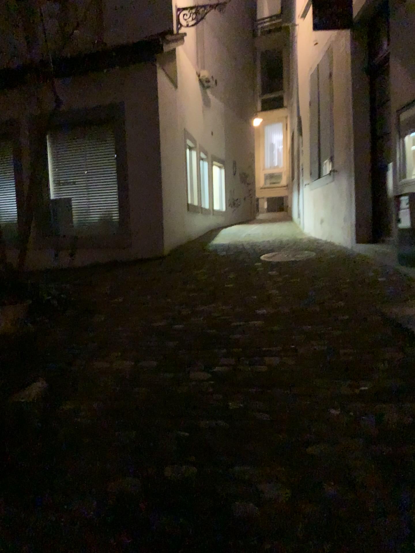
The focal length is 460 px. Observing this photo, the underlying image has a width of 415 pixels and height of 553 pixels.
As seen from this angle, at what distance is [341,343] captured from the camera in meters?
2.74

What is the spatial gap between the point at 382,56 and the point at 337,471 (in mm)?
4276

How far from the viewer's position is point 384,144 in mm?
4625

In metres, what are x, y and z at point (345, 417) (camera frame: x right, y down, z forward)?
(0.60, 0.63, 1.98)

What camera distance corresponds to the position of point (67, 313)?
3.65 metres

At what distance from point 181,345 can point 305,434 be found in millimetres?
1151

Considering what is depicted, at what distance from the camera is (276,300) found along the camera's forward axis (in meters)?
3.72

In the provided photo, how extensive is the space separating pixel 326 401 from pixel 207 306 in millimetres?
1679

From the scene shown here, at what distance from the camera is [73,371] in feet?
8.30

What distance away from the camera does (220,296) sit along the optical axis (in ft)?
13.0

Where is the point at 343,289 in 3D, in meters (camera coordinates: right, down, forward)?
(1.15, 0.16, 3.84)

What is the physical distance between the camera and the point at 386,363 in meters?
2.39

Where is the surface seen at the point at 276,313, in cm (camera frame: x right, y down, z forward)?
(52, 32, 338)

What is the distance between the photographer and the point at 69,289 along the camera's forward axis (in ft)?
14.3

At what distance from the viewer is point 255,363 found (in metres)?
2.55

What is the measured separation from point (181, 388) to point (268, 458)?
2.14ft
